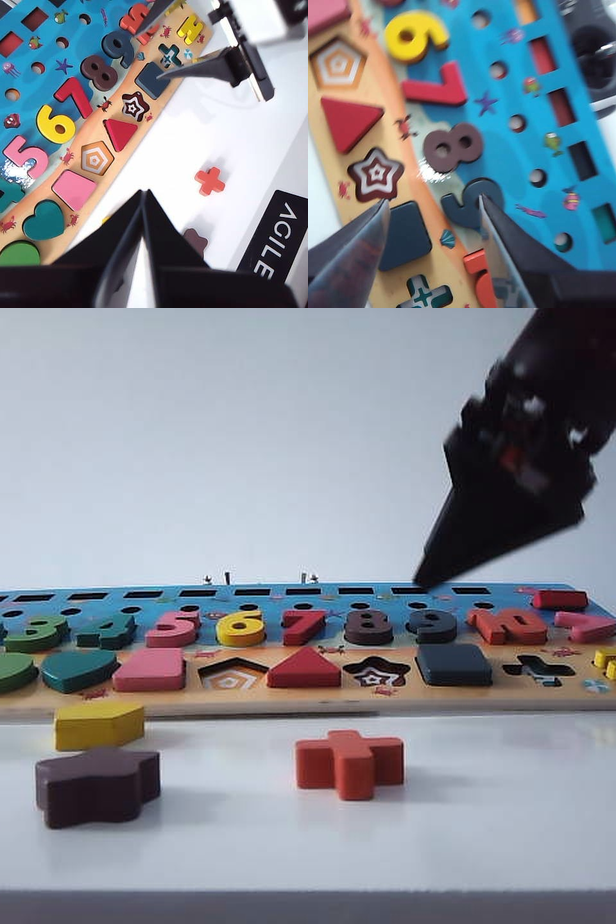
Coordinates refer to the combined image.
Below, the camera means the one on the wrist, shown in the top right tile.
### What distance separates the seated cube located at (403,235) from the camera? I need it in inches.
I'd say 7.1 in.

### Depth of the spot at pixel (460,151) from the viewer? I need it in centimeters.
Roughly 19.1 cm from the viewpoint.

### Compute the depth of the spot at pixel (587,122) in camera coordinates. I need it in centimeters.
The spot at pixel (587,122) sits about 20.8 cm away.

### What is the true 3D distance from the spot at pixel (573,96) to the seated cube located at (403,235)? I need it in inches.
Just about 5.8 in.

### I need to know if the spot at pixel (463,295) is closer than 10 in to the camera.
yes

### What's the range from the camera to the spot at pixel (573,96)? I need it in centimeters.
Approximately 20.8 cm.

